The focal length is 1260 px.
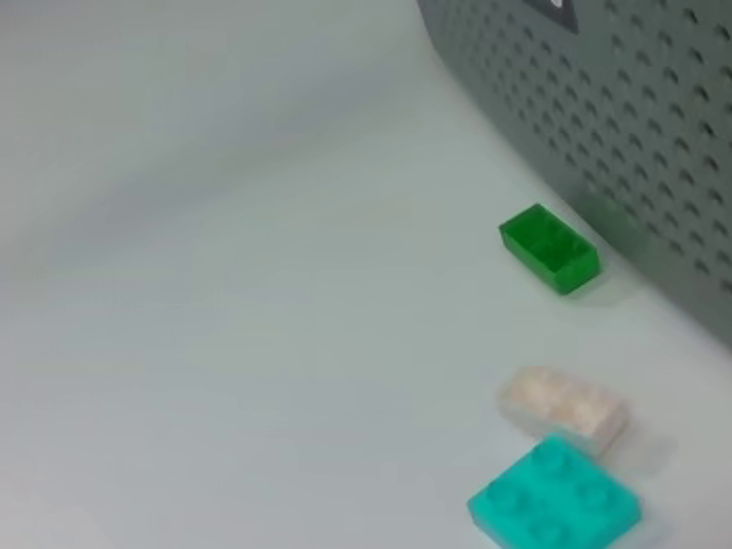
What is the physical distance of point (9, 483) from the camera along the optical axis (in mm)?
409

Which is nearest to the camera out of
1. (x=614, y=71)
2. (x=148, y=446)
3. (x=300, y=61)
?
(x=614, y=71)

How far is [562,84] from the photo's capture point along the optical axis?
0.35 m

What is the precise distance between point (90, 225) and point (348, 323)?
0.14 metres

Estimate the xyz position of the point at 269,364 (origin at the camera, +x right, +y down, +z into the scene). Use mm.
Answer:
(-32, 30, 411)

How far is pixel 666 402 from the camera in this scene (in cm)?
35.2

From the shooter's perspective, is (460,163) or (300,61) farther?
(300,61)

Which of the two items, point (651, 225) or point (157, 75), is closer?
point (651, 225)

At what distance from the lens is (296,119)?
1.660ft

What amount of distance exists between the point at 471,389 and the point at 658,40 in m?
0.13

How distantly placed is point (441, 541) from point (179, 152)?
234 mm

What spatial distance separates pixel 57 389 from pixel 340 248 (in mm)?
110

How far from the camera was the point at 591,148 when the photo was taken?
358mm

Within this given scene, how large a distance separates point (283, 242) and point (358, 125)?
6.4cm

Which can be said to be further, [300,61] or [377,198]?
[300,61]

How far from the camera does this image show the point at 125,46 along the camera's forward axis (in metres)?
0.60

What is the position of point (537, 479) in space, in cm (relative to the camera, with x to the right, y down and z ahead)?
(4.4, 5.3, 33.4)

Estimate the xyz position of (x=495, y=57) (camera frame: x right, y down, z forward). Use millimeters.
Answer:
(41, -68, 397)

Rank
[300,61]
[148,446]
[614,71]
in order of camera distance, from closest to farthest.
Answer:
[614,71] < [148,446] < [300,61]

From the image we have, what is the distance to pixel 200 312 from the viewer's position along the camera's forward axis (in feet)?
1.44

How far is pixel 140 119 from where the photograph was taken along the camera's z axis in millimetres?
545

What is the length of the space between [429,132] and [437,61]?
45 mm

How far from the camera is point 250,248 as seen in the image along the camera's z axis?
457mm
